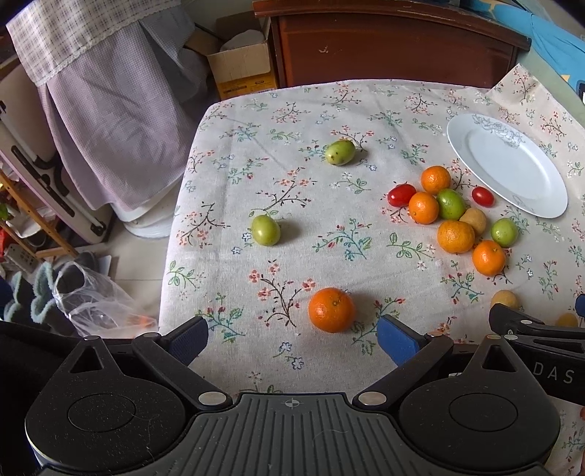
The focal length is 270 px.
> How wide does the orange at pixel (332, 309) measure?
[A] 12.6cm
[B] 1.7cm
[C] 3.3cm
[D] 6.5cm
C
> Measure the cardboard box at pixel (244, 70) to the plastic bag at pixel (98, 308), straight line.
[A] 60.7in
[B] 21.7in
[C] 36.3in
B
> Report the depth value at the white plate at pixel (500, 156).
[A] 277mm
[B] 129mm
A
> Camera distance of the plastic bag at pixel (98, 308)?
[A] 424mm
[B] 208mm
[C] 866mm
A
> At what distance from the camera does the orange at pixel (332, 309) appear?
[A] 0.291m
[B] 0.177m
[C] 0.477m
B
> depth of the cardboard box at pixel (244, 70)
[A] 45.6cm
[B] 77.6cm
A
